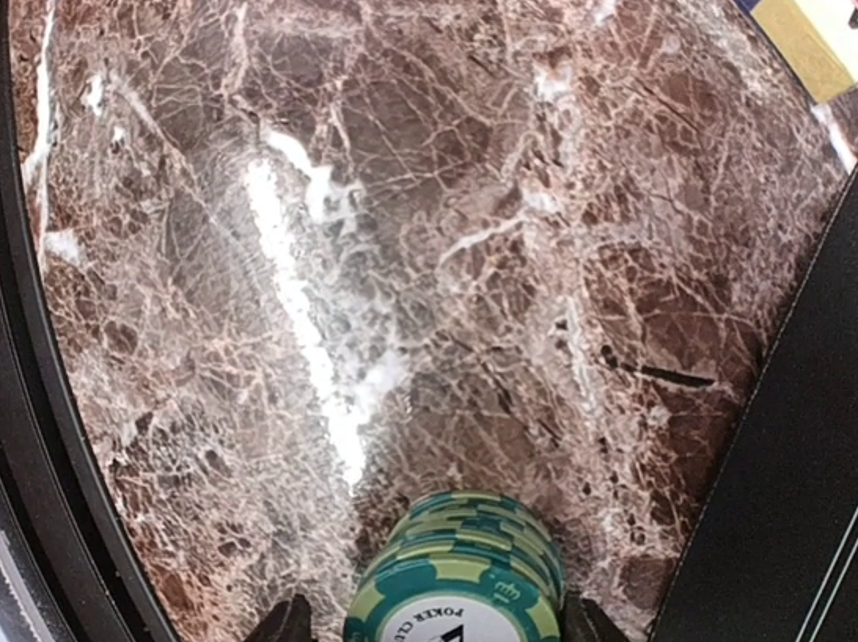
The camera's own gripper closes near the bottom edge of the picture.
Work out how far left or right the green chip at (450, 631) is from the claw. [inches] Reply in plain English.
0.1 inches to the right, more or less.

